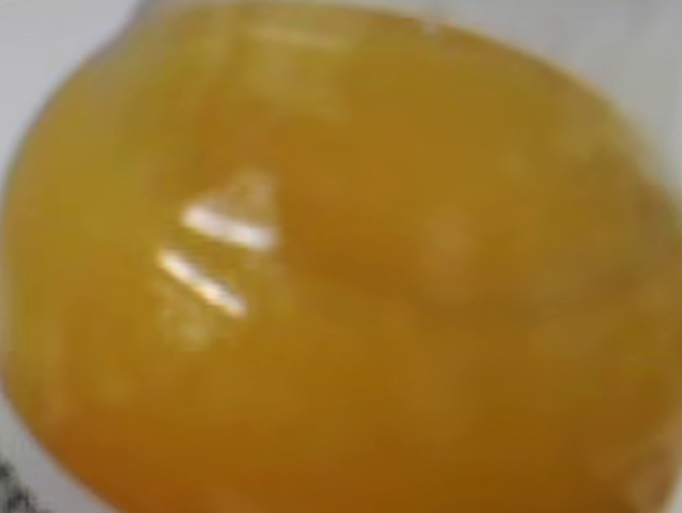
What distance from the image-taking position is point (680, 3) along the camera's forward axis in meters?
0.520

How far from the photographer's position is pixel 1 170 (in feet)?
1.087

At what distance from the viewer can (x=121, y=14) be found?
428 millimetres

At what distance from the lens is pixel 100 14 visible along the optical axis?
1.392 feet
